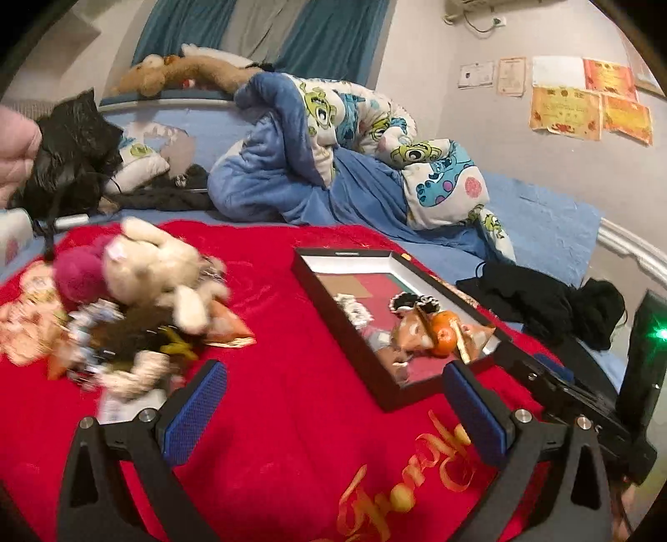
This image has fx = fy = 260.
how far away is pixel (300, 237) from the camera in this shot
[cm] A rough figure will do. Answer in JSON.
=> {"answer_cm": 63}
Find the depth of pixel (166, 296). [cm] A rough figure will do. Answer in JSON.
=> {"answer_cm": 20}
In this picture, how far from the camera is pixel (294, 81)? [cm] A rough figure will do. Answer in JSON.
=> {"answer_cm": 63}
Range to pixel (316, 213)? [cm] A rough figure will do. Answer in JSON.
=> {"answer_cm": 78}
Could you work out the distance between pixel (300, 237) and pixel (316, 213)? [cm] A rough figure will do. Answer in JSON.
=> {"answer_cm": 19}
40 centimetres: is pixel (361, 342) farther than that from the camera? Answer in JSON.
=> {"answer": false}
